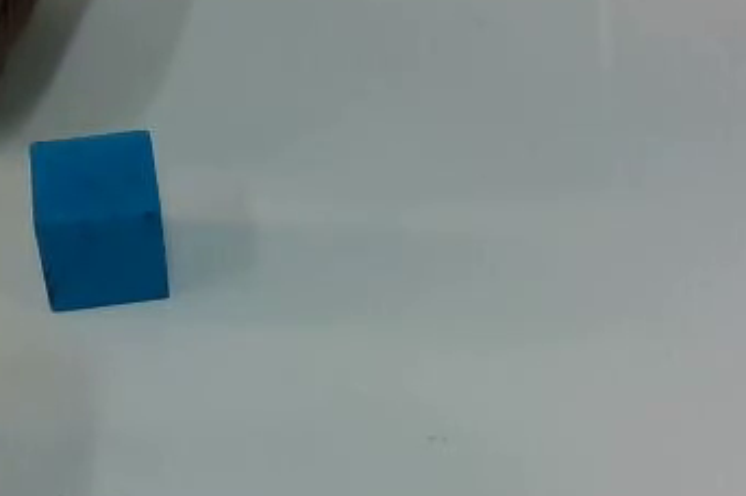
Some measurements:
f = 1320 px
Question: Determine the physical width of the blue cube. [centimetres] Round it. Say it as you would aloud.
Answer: five centimetres

